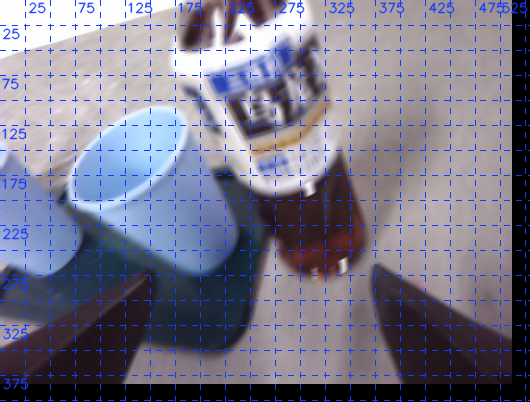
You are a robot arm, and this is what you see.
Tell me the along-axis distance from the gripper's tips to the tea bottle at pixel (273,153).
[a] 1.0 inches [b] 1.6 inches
b
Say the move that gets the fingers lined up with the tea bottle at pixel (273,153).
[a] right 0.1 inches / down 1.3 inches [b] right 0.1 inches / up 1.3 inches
b
